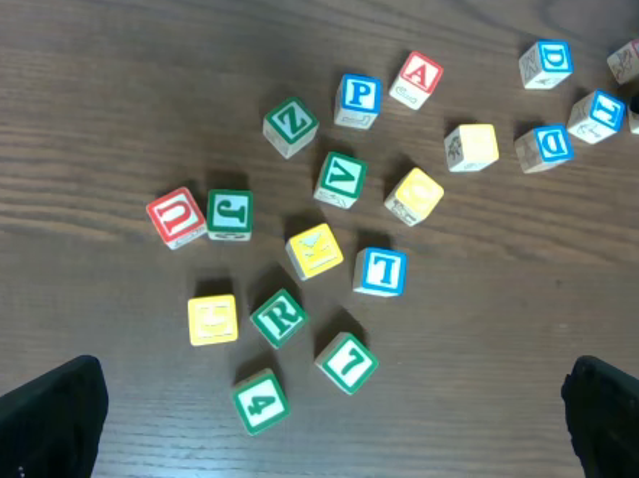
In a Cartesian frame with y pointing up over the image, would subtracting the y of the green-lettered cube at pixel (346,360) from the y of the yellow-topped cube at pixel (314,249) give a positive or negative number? Positive
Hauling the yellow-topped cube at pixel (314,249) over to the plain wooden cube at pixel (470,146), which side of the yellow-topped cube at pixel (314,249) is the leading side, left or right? Right
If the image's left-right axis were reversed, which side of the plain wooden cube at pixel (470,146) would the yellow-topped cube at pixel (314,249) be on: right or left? Right
